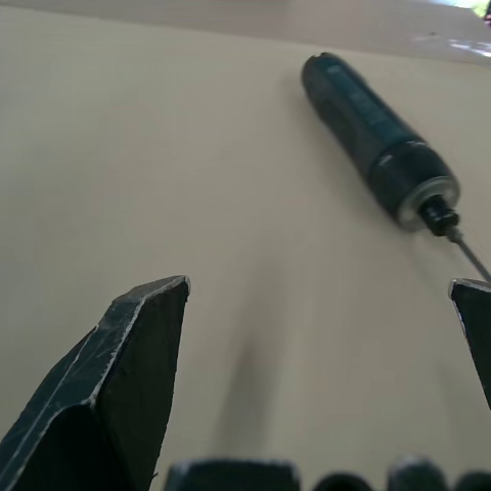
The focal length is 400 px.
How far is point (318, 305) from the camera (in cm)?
15.7
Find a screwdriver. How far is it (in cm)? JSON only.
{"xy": [405, 174], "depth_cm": 18.6}
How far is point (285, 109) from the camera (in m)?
0.249
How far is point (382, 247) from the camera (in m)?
0.185
